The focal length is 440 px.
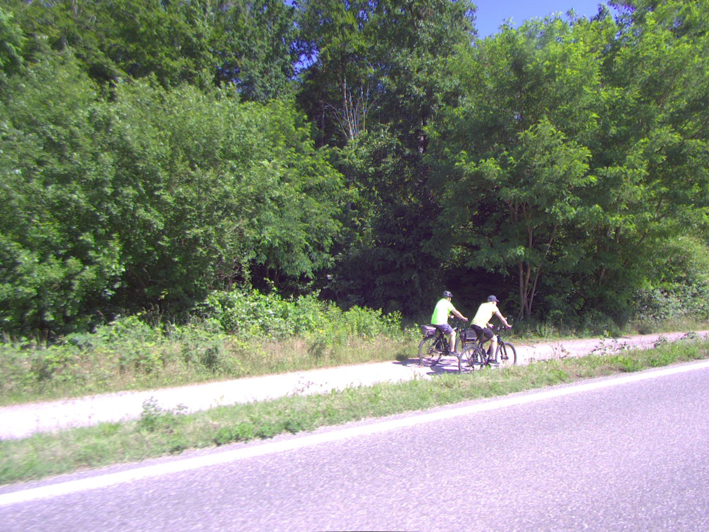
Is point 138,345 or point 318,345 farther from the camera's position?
point 318,345

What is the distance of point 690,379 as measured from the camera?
6.04 meters

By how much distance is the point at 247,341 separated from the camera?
35.1ft

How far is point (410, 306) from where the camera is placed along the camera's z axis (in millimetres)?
17589

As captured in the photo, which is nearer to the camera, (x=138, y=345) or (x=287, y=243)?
(x=138, y=345)

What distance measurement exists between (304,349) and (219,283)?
390 centimetres

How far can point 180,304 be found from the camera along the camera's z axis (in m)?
12.0

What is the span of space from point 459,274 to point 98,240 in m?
14.2

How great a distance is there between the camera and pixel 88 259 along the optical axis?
10359 millimetres

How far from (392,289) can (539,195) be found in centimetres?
676

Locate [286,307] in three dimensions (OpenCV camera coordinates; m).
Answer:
(-1.99, 1.17, 12.76)

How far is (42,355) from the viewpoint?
771cm

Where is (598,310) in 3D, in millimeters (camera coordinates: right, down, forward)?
(10022, 1734, 17553)

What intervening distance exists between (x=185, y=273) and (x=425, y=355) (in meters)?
6.41

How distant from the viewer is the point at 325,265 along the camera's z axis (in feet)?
69.2

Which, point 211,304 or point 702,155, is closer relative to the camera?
point 211,304

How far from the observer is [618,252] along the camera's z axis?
1724cm

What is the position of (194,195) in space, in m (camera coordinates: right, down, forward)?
(-3.72, -1.57, 10.29)

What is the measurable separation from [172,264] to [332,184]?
10301 millimetres

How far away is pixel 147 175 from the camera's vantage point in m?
10.8

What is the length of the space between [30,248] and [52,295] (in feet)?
4.47

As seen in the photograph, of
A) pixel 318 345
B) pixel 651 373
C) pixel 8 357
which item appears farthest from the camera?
pixel 318 345

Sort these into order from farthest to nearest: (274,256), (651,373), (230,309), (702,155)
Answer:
(274,256)
(702,155)
(230,309)
(651,373)
